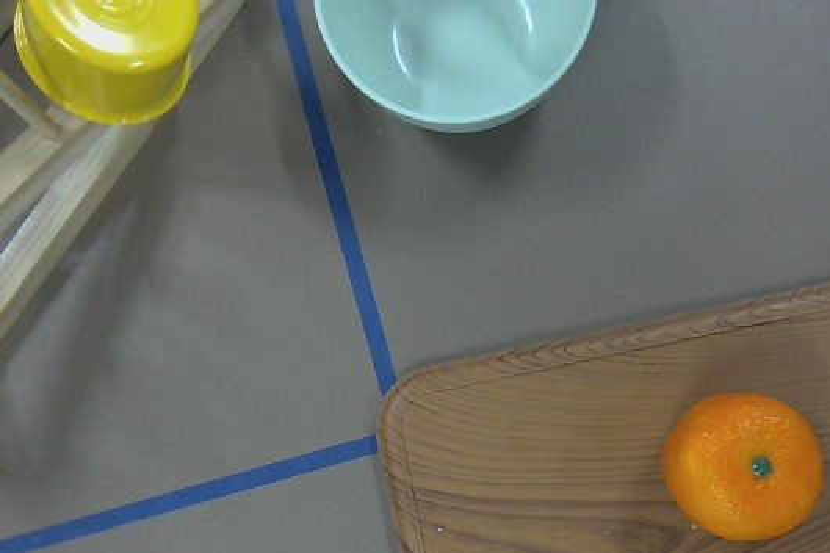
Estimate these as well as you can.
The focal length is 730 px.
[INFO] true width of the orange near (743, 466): 7 cm.
